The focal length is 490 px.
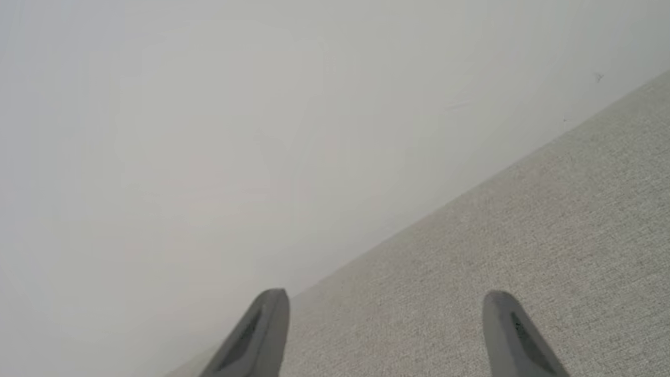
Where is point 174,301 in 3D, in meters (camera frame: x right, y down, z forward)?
(-0.232, 0.165, 0.735)

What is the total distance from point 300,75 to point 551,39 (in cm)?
27.5

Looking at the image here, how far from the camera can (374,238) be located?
0.652m

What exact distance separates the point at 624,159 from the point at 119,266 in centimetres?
65.0

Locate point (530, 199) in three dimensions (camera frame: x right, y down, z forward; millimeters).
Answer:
(138, 8, 341)

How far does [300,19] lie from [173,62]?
0.152 m

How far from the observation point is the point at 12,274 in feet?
2.442

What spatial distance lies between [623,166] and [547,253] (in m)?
0.081

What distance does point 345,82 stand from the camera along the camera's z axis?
1.858ft

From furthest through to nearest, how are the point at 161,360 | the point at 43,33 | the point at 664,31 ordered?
1. the point at 161,360
2. the point at 43,33
3. the point at 664,31

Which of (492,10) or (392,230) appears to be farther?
(392,230)

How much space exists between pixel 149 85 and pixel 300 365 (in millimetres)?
381

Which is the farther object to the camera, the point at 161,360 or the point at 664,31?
the point at 161,360

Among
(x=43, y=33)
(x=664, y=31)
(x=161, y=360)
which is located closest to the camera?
(x=664, y=31)

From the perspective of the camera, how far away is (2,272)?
2.443ft

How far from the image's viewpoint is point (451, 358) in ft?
0.881

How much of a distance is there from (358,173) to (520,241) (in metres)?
0.323

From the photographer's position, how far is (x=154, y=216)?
2.207 ft

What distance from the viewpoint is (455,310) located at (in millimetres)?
299

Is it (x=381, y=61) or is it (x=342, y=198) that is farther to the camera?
(x=342, y=198)

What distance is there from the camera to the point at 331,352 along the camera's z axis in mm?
354

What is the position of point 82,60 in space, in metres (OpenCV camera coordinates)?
(-0.280, -0.142, 0.585)

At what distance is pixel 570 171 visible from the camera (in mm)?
336
